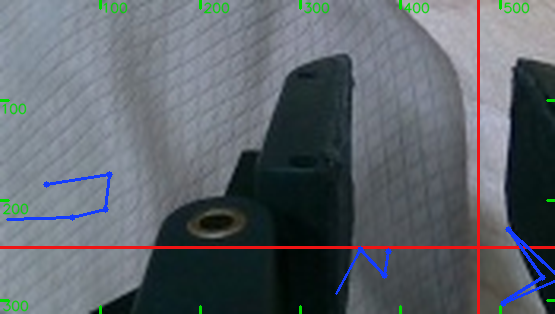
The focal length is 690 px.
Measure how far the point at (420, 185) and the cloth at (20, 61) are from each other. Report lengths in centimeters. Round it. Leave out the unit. 8
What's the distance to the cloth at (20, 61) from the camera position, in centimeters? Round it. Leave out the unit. 15
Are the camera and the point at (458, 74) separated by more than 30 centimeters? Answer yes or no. No.
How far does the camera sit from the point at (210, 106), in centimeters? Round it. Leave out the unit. 14
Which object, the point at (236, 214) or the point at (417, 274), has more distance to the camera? point at (417, 274)
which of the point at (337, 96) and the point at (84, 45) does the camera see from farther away point at (84, 45)
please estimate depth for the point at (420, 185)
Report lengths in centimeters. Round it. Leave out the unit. 12
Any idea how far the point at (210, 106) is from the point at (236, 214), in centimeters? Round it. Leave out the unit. 7
